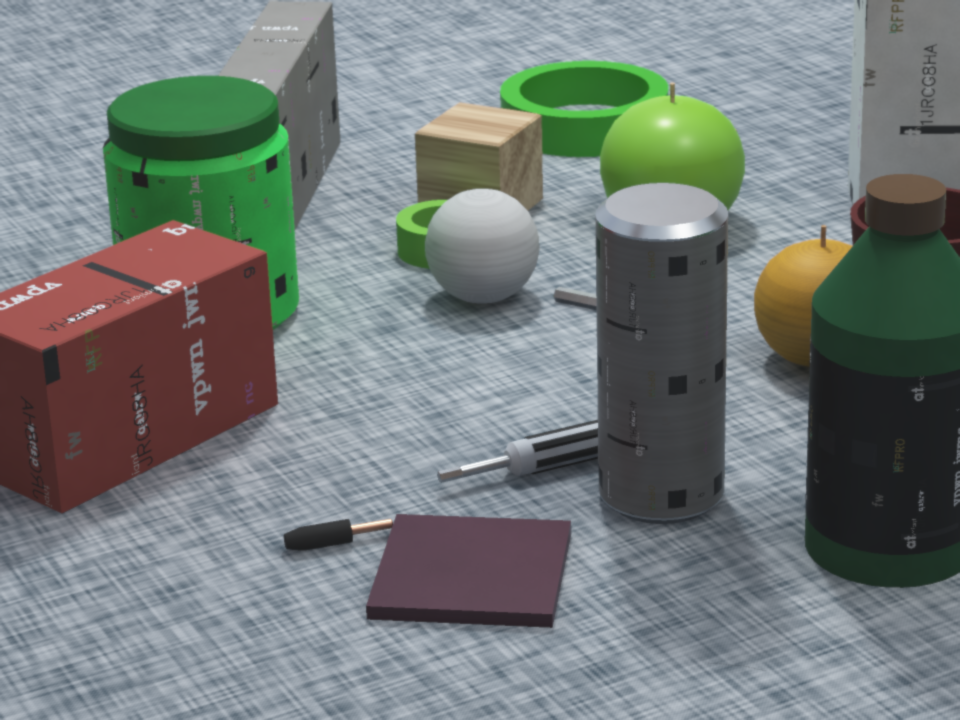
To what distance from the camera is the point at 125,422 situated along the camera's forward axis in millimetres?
1056

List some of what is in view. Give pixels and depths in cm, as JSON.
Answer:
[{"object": "tile", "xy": [471, 571], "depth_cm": 97.7}, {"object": "bottle", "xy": [887, 397], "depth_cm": 93.2}]

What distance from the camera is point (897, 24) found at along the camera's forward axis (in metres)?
1.242

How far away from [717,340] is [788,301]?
135mm

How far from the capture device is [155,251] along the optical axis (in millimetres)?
1098

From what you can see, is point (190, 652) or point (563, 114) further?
point (563, 114)

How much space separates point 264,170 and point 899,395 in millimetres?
361

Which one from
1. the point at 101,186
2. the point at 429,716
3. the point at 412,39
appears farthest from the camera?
the point at 412,39

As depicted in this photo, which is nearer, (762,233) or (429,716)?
(429,716)

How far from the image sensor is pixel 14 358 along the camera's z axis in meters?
1.024

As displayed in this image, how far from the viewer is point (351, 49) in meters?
1.584

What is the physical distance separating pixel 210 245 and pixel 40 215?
27.3 centimetres

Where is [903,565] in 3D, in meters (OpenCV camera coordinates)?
(0.166, 0.081, 0.963)

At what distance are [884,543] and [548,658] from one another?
142 millimetres

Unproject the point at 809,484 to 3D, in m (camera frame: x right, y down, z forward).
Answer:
(0.132, 0.050, 0.980)

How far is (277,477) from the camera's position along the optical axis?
1.066 m

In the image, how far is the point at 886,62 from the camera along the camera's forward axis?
125.1 cm

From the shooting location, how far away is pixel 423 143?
1302 millimetres
